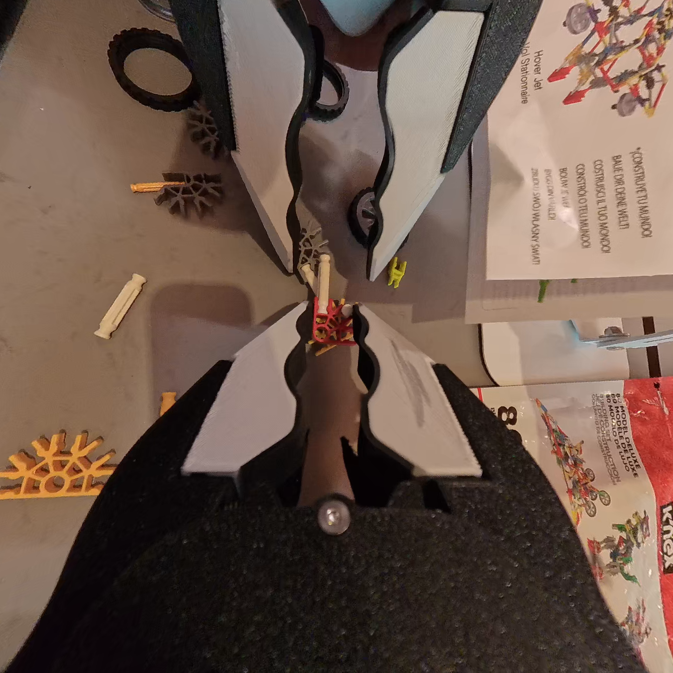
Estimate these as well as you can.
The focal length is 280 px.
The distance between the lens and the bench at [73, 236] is 13.4cm.
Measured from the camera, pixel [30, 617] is 10.8cm away.
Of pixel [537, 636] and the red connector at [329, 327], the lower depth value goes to pixel [537, 636].
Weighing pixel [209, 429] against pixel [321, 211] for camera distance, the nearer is pixel [209, 429].
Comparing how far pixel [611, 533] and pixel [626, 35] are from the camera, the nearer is pixel [626, 35].
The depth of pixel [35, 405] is 12.0cm.
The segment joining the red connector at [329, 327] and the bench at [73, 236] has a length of 13.0cm.
